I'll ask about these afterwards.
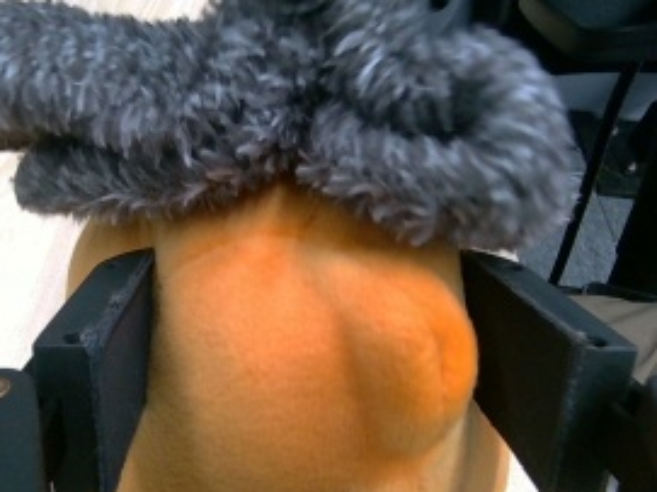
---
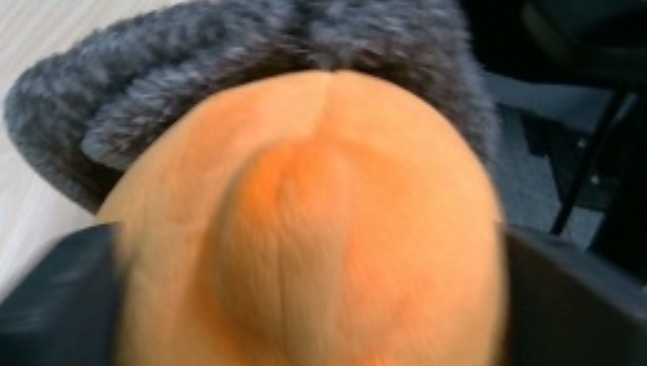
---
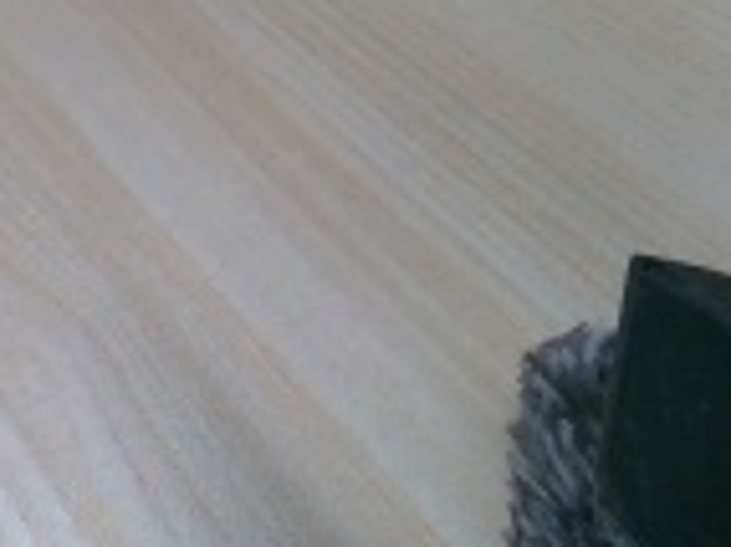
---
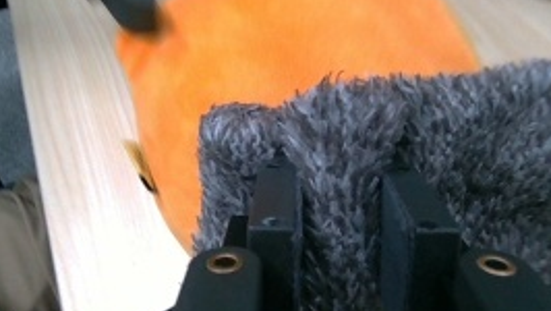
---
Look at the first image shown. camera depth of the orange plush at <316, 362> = 0.074 metres.
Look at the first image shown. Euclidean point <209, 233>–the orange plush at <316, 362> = 0.026 metres.
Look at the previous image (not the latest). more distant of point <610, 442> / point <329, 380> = Point <329, 380>.
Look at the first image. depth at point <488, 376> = 0.090 metres.
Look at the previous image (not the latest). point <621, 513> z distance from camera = 0.103 metres.
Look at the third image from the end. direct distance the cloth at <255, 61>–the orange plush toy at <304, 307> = 0.064 metres.
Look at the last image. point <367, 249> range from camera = 0.085 metres.
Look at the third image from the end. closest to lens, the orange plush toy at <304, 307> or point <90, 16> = The orange plush toy at <304, 307>.
